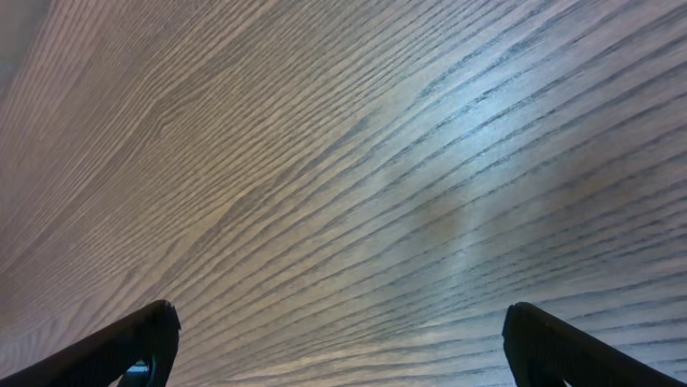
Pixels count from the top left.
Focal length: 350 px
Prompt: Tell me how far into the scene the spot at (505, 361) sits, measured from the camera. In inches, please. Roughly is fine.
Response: It's roughly 7 in from the lens.

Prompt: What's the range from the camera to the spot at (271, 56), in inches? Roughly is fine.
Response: The depth is 9 in.

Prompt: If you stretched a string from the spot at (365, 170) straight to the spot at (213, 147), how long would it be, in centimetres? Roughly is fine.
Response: Just about 12 cm.

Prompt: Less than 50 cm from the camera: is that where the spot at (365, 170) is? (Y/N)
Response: Y

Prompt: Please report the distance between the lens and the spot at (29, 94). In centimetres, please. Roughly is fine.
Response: 37 cm, roughly.

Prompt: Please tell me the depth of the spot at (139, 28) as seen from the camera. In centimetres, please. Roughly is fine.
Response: Depth: 27 cm.

